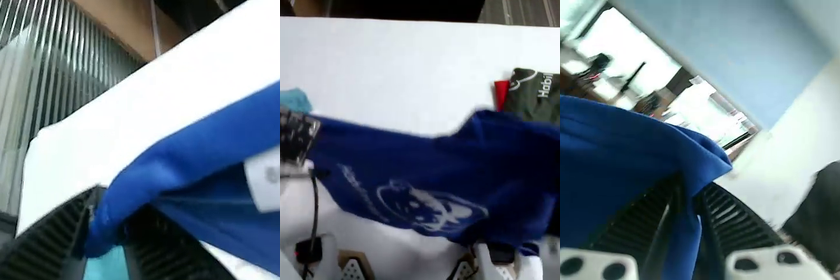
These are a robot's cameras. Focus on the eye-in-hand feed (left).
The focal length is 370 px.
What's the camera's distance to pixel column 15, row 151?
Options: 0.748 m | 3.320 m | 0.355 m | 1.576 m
0.748 m
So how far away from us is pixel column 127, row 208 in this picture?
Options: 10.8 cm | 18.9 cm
10.8 cm
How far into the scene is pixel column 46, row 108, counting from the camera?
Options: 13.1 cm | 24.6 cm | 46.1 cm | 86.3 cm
86.3 cm
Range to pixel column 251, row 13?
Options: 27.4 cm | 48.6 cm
48.6 cm
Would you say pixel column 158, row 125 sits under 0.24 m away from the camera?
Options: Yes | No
No
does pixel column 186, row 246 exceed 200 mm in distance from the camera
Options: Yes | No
No
